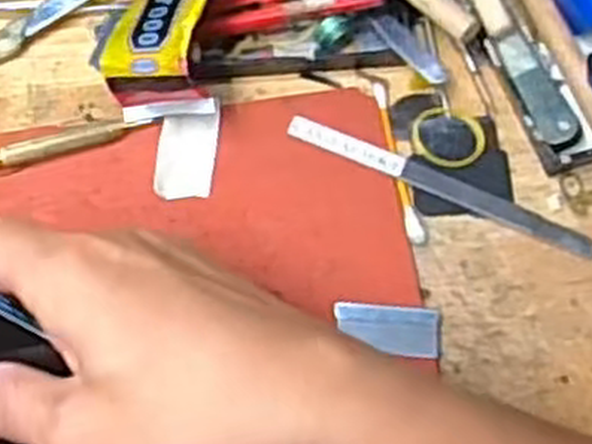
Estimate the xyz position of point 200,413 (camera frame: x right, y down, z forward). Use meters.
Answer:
(-0.027, 0.054, 0.287)

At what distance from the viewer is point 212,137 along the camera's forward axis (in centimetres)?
41.1

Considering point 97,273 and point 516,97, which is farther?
point 516,97

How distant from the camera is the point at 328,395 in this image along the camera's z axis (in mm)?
287

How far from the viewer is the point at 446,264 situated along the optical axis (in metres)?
0.405

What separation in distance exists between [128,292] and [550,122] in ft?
0.651

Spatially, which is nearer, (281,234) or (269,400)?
(269,400)

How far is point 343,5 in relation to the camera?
0.416 meters

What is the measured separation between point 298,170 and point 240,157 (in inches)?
0.95

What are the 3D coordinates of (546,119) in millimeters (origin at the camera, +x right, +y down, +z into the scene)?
(100, -41, 411)

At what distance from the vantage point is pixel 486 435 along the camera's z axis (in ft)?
0.968

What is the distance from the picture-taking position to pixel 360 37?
43.3 cm

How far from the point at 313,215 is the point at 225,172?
3.9cm

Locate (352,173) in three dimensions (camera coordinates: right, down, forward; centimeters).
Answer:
(2.3, -2.0, 41.0)

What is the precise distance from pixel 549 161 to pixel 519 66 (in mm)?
41

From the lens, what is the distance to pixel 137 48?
1.278 ft

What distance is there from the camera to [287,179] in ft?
1.337

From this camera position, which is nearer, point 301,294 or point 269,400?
point 269,400

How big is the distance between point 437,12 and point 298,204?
96 mm

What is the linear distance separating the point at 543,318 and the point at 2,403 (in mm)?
207

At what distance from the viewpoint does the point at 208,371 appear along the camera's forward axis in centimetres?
28.7
